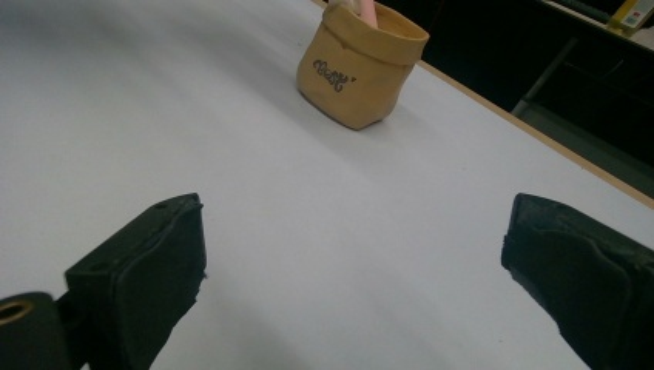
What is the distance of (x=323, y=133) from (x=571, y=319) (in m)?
0.199

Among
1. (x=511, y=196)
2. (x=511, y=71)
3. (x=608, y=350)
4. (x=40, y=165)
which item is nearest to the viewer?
(x=608, y=350)

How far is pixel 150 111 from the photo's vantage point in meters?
0.207

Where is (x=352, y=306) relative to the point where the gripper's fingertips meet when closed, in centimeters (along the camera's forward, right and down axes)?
(3.9, 0.3, 4.8)

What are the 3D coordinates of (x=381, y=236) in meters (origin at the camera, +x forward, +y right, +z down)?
(0.189, 0.031, 0.029)

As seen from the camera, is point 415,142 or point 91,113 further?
point 415,142

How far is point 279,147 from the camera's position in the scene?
220 millimetres

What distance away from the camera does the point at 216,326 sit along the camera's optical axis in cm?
12.7

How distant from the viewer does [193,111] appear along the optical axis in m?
0.220

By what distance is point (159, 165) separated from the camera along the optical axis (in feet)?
0.583

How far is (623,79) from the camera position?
4.280 ft

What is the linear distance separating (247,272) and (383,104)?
16.9 cm

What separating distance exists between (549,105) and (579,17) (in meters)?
0.639

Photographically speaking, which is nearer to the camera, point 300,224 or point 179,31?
point 300,224

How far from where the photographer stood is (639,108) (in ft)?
4.301

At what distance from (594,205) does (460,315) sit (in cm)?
22.3

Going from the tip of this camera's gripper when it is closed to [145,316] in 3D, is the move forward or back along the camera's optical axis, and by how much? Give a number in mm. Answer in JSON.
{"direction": "back", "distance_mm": 49}

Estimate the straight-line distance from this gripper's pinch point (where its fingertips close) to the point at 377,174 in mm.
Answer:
123

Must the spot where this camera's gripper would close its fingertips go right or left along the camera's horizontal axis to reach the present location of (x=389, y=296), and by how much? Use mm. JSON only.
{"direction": "right", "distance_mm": 22}

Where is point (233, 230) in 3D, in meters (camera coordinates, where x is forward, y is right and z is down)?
(0.162, -0.045, 0.022)

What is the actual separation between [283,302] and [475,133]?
0.903ft

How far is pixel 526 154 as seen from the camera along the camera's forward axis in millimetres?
335

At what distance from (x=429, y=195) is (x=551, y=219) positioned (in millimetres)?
160

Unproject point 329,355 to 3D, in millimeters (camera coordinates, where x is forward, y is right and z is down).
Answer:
(132, 1, 67)

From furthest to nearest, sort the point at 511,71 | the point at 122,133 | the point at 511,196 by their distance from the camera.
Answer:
the point at 511,71 → the point at 511,196 → the point at 122,133

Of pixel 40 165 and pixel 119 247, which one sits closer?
pixel 119 247

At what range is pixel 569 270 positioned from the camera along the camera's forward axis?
6.9 centimetres
